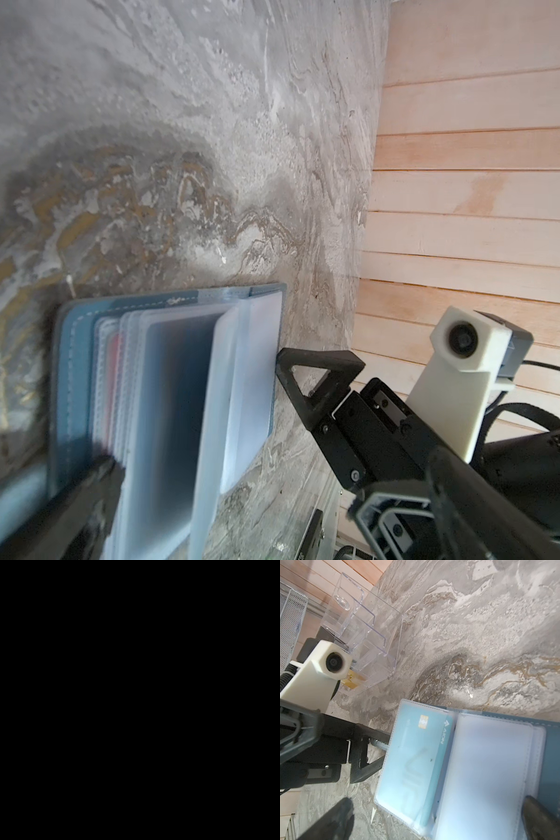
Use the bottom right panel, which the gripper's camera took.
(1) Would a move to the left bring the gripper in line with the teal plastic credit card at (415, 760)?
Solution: Yes.
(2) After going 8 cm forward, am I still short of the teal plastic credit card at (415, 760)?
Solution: No.
